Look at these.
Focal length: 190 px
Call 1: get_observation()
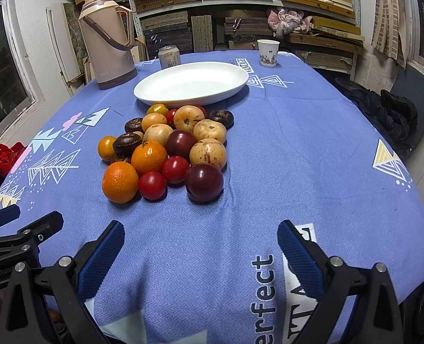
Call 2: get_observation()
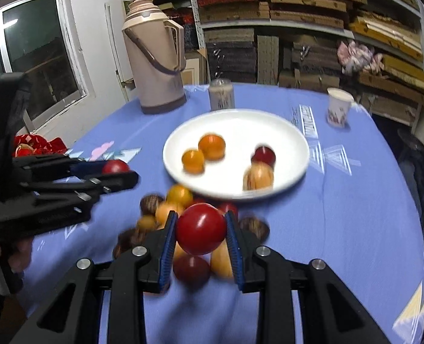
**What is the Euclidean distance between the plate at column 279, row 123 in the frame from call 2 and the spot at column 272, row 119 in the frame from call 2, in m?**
0.020 meters.

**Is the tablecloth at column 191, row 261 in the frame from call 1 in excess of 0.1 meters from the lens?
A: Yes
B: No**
A

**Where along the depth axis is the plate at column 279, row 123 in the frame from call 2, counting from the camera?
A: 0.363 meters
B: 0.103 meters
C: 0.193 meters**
A

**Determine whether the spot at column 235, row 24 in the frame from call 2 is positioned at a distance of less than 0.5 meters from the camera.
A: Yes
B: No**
B

